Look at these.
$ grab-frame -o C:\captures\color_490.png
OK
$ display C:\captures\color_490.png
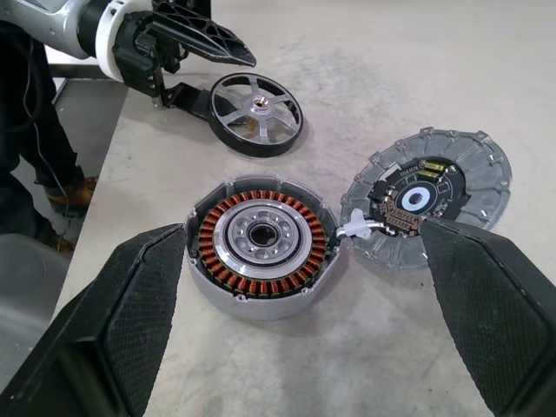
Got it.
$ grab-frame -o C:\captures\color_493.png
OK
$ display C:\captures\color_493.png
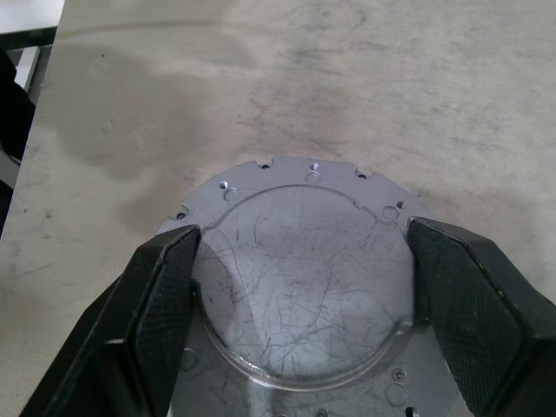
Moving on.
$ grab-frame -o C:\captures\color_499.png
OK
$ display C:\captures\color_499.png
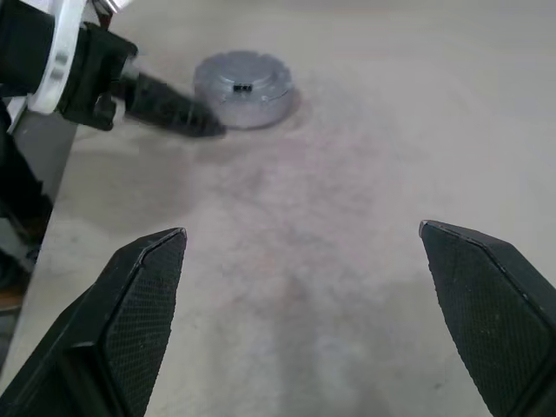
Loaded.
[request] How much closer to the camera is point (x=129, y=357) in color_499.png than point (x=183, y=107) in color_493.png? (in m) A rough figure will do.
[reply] 0.12 metres.
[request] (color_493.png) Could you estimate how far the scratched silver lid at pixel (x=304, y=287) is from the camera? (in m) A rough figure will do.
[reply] Approx. 0.09 metres.
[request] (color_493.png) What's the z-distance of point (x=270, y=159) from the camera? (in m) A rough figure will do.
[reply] Approx. 0.16 metres.
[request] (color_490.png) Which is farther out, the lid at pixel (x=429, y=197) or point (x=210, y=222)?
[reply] Point (x=210, y=222).
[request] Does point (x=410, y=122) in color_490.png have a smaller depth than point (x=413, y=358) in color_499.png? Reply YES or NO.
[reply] NO.
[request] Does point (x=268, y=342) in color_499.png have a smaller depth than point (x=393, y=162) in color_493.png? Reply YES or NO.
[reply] NO.
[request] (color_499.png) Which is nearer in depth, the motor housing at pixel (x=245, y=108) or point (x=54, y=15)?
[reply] Point (x=54, y=15).
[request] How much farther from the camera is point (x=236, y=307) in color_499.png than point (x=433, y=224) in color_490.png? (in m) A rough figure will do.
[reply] 0.10 metres.
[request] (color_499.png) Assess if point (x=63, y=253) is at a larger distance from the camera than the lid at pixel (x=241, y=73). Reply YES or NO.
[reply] NO.
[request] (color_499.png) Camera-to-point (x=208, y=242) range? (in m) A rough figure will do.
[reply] Approx. 0.23 metres.
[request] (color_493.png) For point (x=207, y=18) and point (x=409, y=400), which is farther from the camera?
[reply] Point (x=207, y=18).
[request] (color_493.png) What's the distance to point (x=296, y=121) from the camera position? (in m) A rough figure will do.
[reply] Approx. 0.17 metres.
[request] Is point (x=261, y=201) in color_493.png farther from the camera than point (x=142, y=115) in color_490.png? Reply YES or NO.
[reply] NO.
